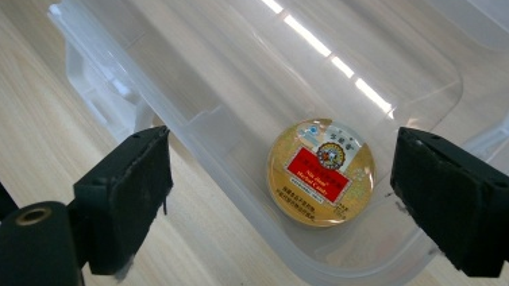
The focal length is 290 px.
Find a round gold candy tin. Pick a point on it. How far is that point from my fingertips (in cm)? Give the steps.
Where the fingertips would meet: pixel (279, 142), depth ≈ 11.2 cm
Round gold candy tin: pixel (320, 173), depth ≈ 18.6 cm
Forward = object depth − fingertip depth = 18.6 − 11.2 = 7.4 cm
Right of the fingertips ≈ 3.2 cm
Down from the fingertips ≈ 2.4 cm
Straight-line distance = √(forward² + right² + down²) = √(7.4² + 3.2² + 2.4²) = 8.4 cm
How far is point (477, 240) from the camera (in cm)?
6.3
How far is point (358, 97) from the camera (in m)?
0.224
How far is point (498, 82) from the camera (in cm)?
22.1
